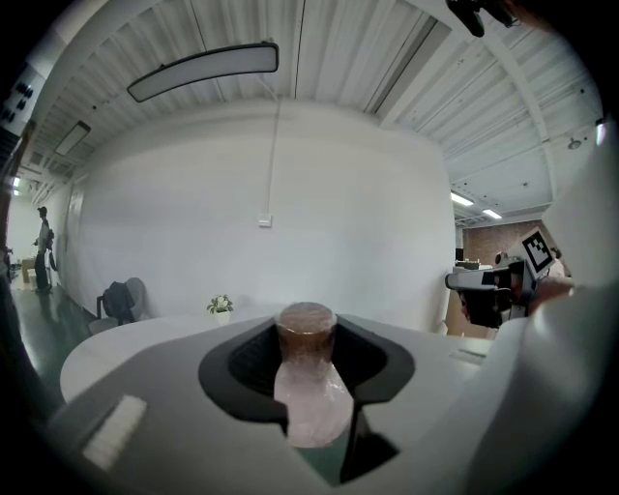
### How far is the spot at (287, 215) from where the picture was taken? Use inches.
40.4 in.

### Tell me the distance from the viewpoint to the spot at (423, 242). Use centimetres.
118.8 cm.

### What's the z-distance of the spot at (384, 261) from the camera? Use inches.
44.1 in.

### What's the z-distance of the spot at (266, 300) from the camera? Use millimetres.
983 mm.

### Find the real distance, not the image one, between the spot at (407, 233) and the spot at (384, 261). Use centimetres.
36.1 cm.

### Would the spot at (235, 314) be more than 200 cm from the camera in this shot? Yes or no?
No.

